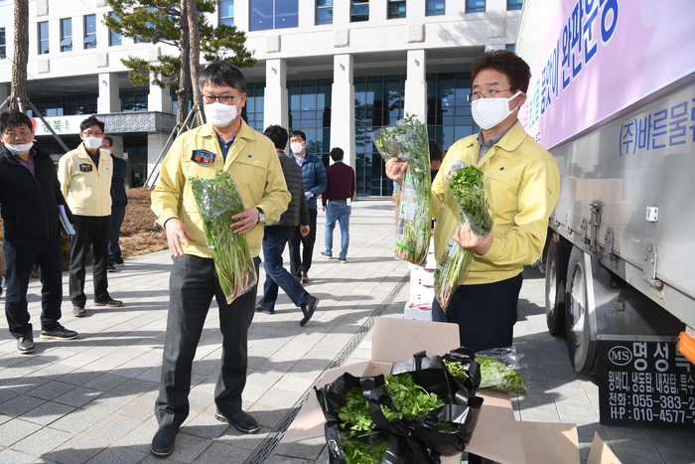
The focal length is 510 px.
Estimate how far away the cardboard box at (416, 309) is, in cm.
497.7
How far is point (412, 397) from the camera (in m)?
1.587
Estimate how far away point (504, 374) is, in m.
1.857
